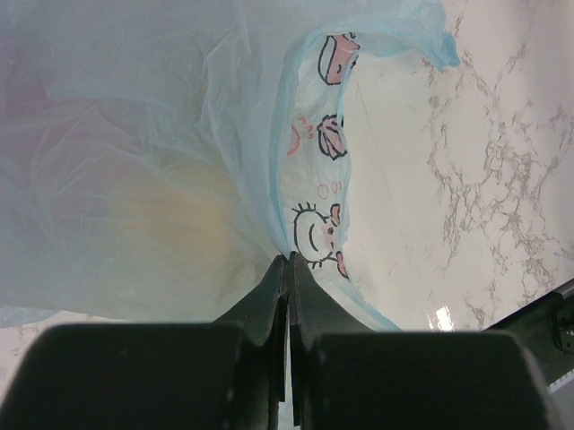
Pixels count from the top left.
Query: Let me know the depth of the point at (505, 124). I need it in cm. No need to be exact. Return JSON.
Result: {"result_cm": 40}
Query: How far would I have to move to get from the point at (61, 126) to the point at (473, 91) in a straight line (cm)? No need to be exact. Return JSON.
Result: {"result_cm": 41}
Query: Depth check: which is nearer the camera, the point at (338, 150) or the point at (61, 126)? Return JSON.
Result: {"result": "point at (61, 126)"}
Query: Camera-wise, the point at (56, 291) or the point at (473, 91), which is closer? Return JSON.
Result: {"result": "point at (56, 291)"}
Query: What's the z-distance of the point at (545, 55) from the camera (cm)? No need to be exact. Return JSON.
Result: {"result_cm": 41}
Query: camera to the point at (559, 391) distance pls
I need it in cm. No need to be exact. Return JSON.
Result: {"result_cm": 48}
